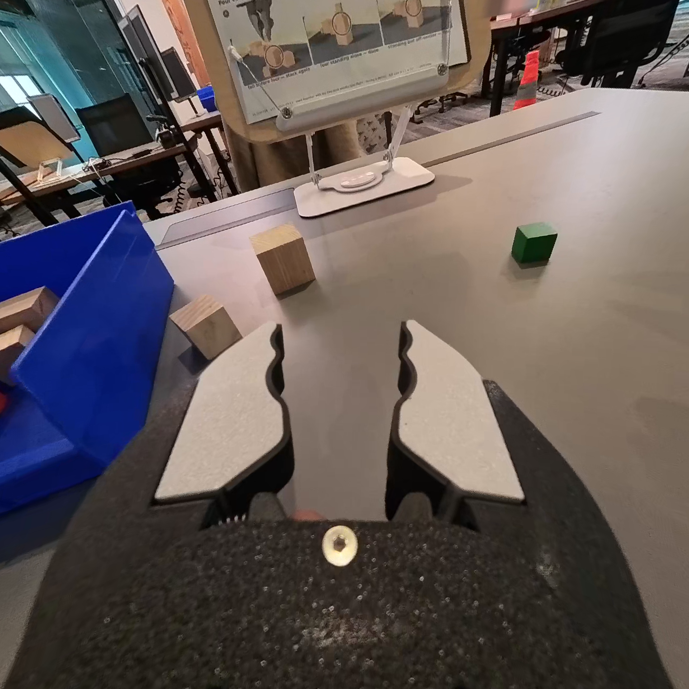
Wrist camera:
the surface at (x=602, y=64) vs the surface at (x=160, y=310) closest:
The surface at (x=160, y=310).
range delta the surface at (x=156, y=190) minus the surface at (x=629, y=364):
2123mm.
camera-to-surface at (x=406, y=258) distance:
321mm.
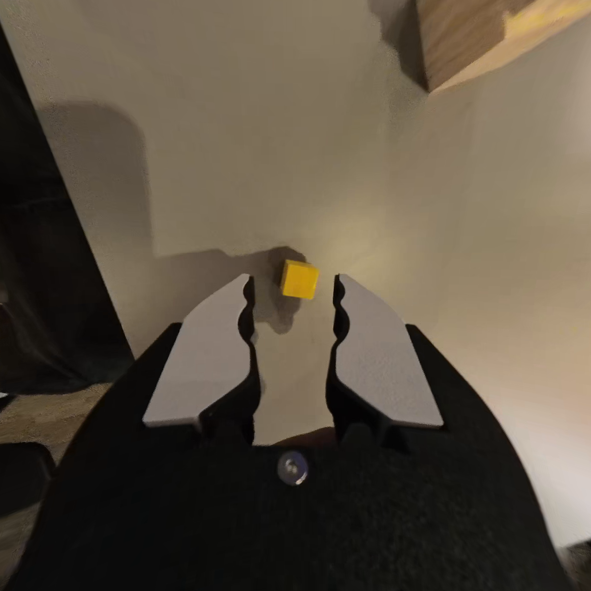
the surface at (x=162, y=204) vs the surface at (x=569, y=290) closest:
The surface at (x=162, y=204).
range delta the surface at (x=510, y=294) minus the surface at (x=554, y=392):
-42mm.
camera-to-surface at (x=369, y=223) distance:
173mm.
